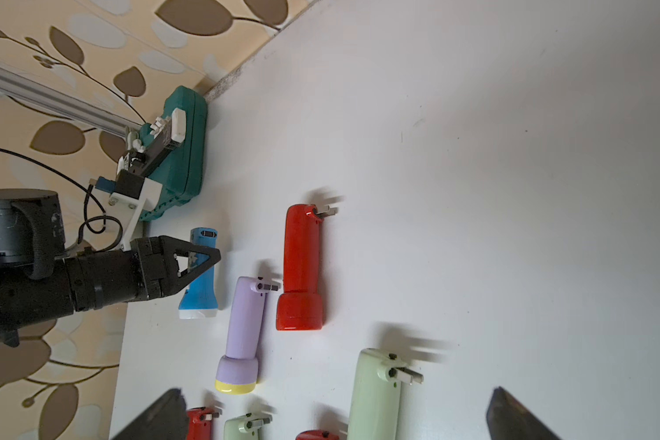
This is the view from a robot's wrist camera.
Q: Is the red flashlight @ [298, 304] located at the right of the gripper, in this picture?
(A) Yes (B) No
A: B
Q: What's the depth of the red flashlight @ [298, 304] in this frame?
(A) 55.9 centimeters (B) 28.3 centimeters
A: B
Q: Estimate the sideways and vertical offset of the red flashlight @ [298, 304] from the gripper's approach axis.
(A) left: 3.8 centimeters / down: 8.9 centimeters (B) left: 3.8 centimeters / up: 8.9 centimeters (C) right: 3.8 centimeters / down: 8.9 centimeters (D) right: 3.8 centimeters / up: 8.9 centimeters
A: A
